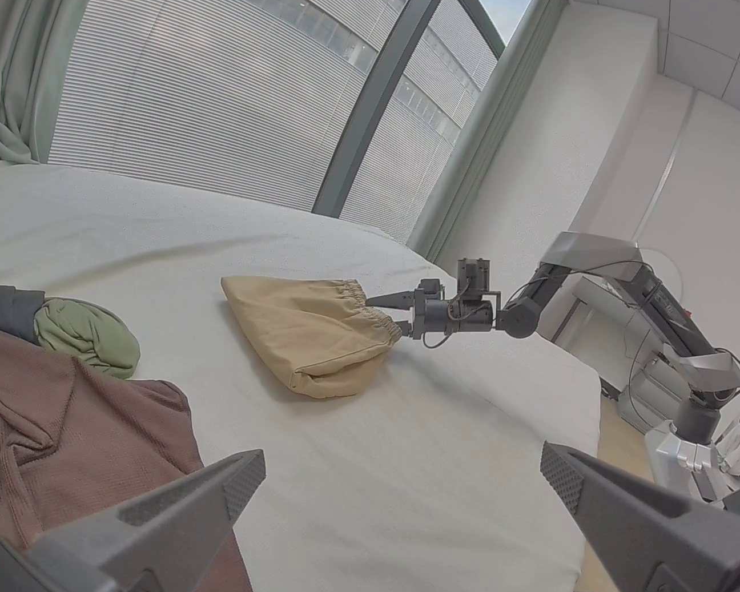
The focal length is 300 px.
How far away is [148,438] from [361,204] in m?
1.67

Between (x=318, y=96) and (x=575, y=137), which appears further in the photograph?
(x=575, y=137)

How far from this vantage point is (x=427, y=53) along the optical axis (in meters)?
1.40

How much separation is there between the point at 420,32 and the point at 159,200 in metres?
1.47

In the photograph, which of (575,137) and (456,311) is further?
(575,137)

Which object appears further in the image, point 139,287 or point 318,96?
point 318,96

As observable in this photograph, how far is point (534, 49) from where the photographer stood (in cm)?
160.0

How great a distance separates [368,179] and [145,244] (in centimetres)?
137.2

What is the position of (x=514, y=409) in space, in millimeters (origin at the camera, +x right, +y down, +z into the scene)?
(286, 226, 524)

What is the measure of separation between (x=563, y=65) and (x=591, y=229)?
137.2 cm

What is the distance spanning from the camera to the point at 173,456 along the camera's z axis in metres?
0.21

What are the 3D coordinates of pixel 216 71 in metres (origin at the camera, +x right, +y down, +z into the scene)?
(-0.623, -0.887, 0.938)

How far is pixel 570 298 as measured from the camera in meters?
2.18

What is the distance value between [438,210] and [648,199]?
1895mm

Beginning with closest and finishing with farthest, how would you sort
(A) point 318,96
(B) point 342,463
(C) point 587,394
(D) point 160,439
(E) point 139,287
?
(D) point 160,439 < (B) point 342,463 < (E) point 139,287 < (C) point 587,394 < (A) point 318,96

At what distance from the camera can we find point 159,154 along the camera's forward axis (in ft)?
3.19

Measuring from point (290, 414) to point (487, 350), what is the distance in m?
0.57

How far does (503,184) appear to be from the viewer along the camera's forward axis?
1985 millimetres

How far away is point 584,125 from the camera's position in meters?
1.58

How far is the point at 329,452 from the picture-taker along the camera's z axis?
0.982ft

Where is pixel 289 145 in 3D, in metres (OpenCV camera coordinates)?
(-0.401, -0.733, 1.347)

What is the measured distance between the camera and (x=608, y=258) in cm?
35.9

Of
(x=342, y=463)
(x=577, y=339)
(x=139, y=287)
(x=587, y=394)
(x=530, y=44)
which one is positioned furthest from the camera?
(x=577, y=339)
